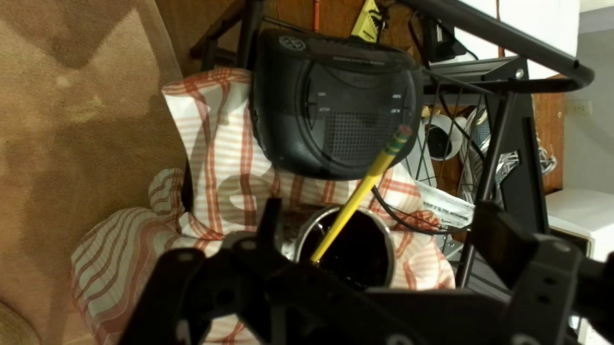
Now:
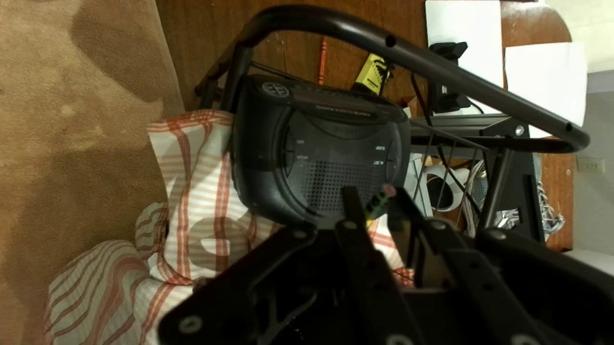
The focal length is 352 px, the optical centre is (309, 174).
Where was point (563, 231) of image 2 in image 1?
[555, 172]
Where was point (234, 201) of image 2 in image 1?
[258, 157]
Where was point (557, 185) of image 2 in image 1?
[549, 128]
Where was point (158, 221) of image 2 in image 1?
[172, 186]
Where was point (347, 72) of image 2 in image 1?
[341, 24]
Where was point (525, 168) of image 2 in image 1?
[524, 111]
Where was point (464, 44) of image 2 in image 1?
out of view
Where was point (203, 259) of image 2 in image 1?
[233, 215]
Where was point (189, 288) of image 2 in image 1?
[221, 242]
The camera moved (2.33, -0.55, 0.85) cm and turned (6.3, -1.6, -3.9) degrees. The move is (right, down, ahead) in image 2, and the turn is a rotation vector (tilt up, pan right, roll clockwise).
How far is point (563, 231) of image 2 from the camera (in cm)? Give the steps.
Match in image 1: (555, 172)
Lens distortion: small
Corrected for the turn = (555, 172) rotated by (-6.3, 1.6, 3.9) degrees = (570, 229)
Disparity in x = 570 − 563 = 7 px, too small to triangulate
Estimated depth ≈ 96.9 cm
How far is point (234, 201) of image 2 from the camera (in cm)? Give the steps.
Match in image 1: (258, 157)
Lens distortion: small
Corrected for the turn = (258, 157) rotated by (-6.3, 1.6, 3.9) degrees = (268, 193)
Disparity in x = 268 − 234 = 34 px
Pixels from centre = 268 − 309 = -41 px
Depth = (focal length × move right − pixels from centre × move ahead) / disparity = (352 × 2.33 − (-41) × 0.85) / 34 = (820.16 − (-34.85)) / 34 = 855.01 / 34 = 25.1 cm
